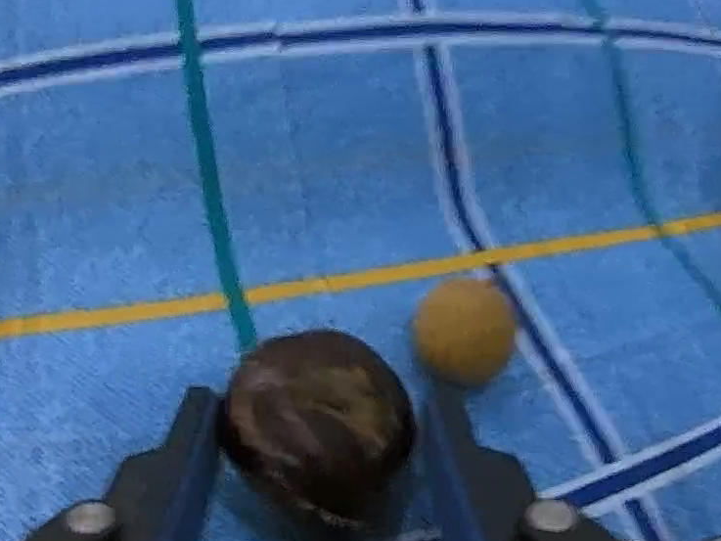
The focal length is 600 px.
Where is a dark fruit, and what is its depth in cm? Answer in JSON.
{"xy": [319, 427], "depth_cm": 10.5}
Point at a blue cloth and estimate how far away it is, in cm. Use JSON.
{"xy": [335, 132], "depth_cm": 18.4}
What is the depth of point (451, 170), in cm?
19.4
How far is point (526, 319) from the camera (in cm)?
16.9
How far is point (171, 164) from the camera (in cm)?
17.5
